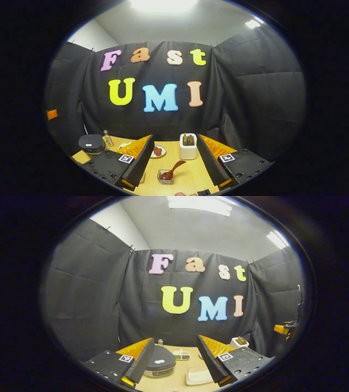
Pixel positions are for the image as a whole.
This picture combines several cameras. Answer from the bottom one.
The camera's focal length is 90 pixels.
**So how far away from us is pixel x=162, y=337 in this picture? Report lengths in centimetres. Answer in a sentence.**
The z-distance from the camera to pixel x=162, y=337 is 87.4 centimetres.

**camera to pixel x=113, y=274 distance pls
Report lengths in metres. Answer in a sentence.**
From the viewpoint of this photo, pixel x=113, y=274 is 0.792 metres away.

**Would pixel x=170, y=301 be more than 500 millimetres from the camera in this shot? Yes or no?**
Yes.

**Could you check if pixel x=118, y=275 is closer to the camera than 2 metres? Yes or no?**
Yes.

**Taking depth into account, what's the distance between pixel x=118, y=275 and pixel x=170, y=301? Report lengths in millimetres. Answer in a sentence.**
distance from pixel x=118, y=275 to pixel x=170, y=301 is roughly 747 millimetres

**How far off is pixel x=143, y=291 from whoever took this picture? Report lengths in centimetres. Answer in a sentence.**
In this image, the depth of pixel x=143, y=291 is roughly 97.2 centimetres.

